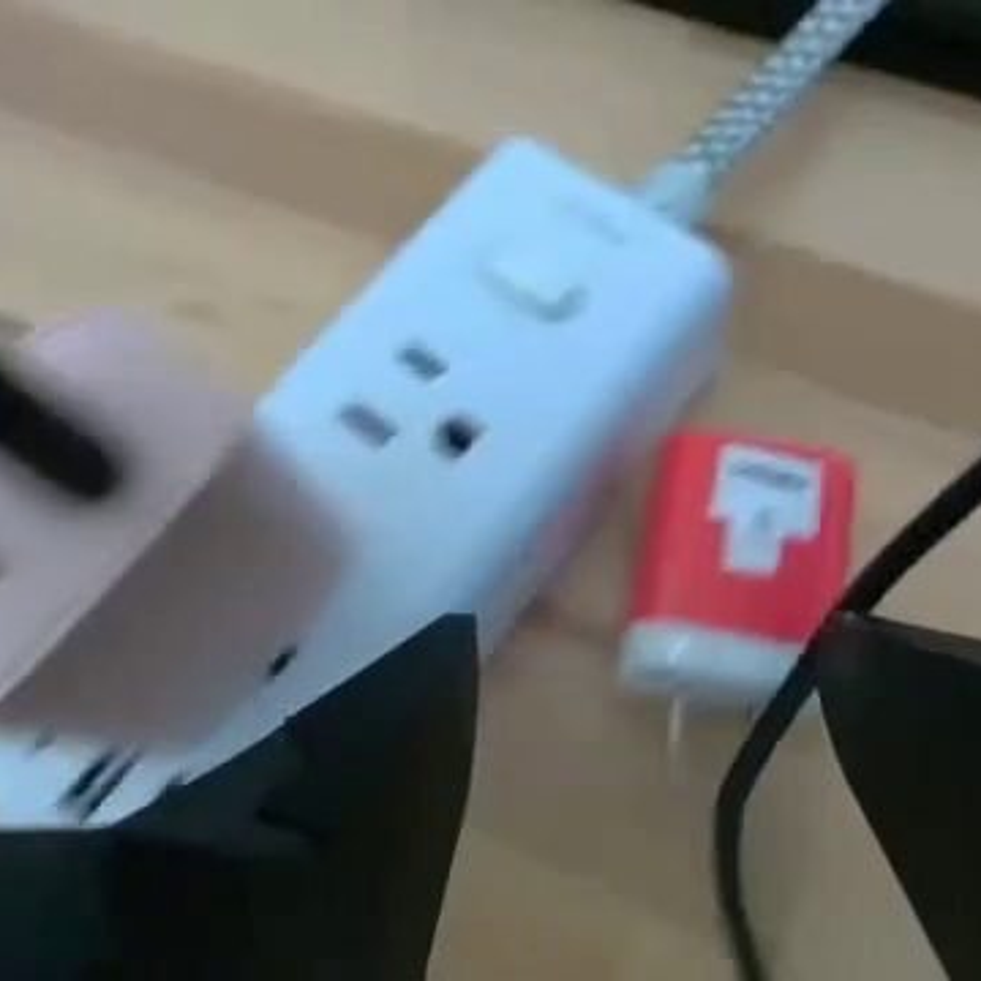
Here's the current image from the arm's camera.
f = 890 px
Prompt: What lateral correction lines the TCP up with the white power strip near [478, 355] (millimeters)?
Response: 23 left

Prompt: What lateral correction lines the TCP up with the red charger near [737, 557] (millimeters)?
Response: 18 right

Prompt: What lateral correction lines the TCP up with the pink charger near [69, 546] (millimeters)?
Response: 57 left

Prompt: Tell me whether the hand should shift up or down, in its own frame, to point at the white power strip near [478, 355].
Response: up

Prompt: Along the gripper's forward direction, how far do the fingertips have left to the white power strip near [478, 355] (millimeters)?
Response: 39

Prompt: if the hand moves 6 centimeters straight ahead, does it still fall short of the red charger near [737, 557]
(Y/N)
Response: N

